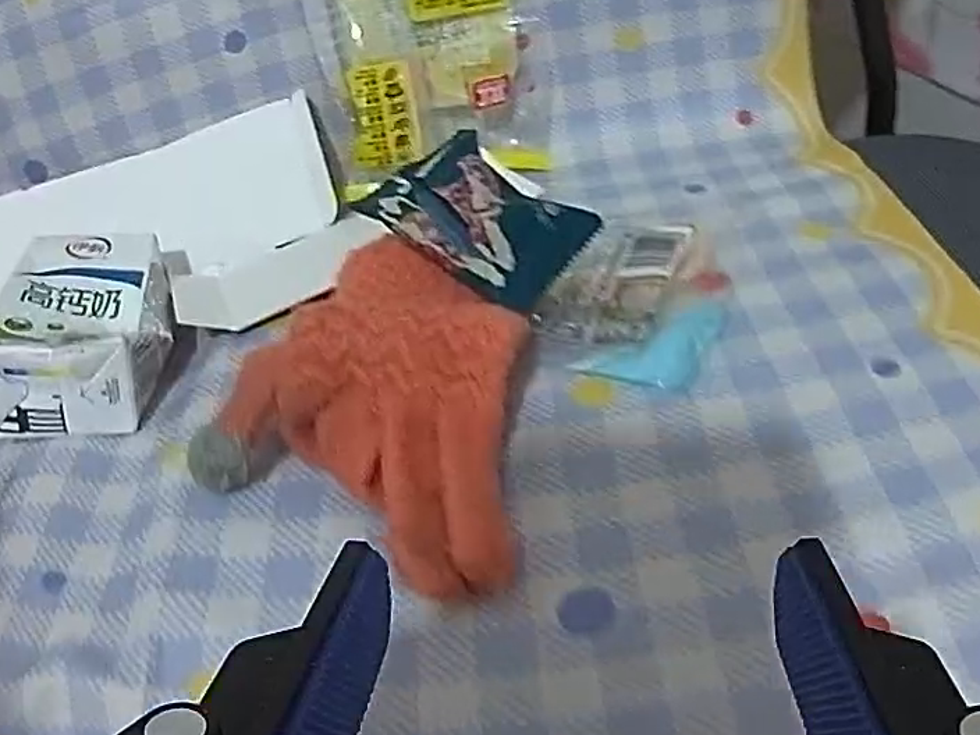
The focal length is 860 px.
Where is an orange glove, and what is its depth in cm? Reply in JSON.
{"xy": [402, 389], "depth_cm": 24.5}
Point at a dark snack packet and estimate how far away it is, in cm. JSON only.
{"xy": [490, 223], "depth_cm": 29.4}
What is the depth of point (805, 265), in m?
0.336
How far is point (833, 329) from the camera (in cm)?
30.2
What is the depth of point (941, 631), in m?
0.201
